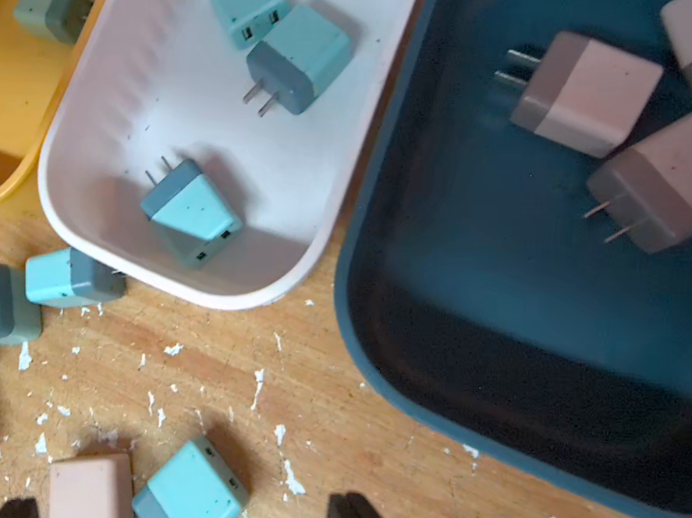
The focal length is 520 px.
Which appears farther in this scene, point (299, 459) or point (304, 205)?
point (304, 205)

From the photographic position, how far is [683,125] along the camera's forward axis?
28.1 cm

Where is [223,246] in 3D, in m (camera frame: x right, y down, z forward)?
(-0.072, -0.007, 0.301)

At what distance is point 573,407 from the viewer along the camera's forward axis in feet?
0.932

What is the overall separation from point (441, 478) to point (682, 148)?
0.565 feet

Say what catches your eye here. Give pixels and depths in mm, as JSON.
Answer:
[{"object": "pink plug", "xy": [90, 503], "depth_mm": 253}]

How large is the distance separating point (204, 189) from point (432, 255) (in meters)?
0.124

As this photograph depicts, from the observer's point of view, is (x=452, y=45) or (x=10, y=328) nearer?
(x=10, y=328)

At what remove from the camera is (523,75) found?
31.6 cm

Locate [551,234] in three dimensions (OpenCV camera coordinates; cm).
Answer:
(9.3, -1.2, 30.1)

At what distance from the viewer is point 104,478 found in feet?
0.840

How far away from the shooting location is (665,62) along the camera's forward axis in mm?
314

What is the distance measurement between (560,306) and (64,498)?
0.264 metres

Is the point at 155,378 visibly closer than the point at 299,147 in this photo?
Yes

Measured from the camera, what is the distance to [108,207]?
29.8 centimetres

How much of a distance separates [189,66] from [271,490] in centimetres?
24.4

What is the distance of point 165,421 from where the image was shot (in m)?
0.288

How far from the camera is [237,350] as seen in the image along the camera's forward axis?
0.967ft
